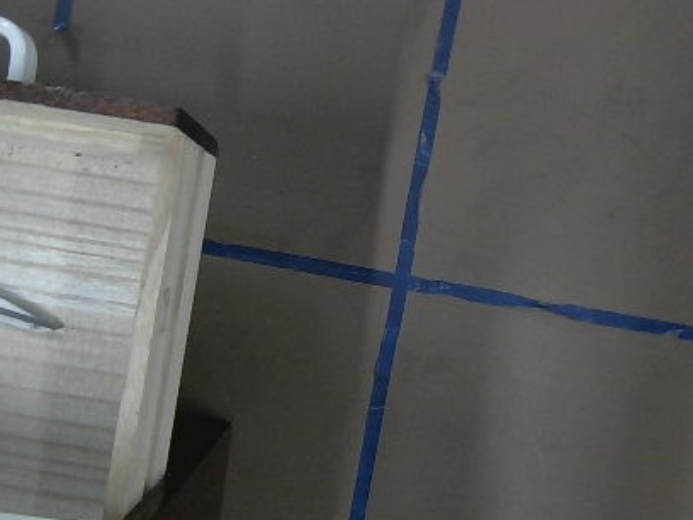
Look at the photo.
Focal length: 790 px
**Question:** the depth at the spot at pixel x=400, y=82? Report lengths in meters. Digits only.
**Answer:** 0.498

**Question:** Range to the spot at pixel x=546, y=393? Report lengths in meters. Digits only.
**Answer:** 0.505

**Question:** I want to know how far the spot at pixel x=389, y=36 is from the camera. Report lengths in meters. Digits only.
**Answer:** 0.497

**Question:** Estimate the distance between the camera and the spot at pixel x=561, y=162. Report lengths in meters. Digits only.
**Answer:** 0.495

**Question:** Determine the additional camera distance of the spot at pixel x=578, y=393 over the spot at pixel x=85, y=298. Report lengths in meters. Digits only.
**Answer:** 0.101

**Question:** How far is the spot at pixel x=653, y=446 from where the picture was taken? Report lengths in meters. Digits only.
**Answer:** 0.503

